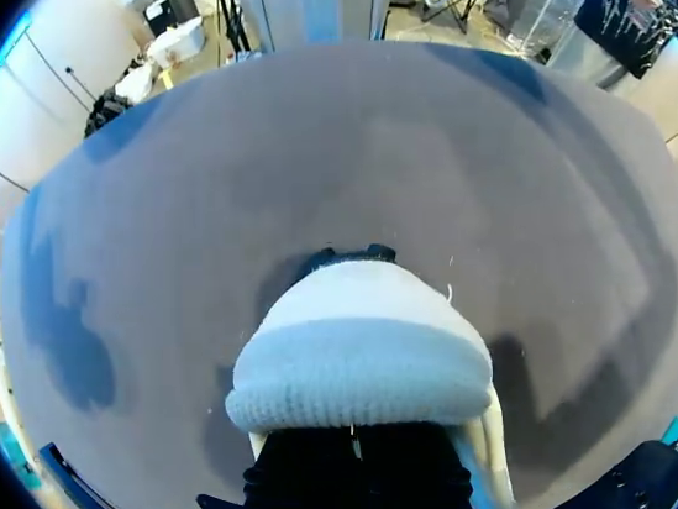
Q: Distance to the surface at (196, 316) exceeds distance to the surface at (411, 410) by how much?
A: 8.7 cm
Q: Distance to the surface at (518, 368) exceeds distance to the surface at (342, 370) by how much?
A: 6.8 cm
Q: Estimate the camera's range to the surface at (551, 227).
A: 14.8 cm
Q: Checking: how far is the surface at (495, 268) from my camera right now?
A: 14.4 cm
